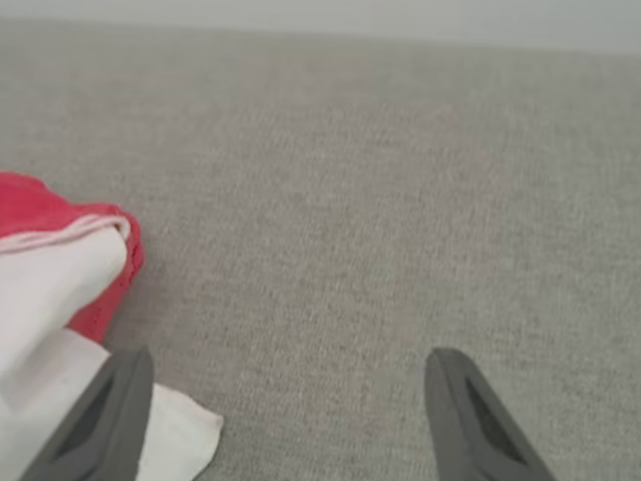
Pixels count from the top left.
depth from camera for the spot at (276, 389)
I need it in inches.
The spot at (276, 389) sits about 8.0 in away.
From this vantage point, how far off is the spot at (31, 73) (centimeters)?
Maybe 34.9 cm.
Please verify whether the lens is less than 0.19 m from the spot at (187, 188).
no
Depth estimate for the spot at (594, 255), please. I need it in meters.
I'd say 0.241 m.
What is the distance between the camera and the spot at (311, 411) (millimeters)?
It's about 198 mm away.
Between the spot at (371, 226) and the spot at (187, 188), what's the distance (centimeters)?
That's roughly 7.4 cm.
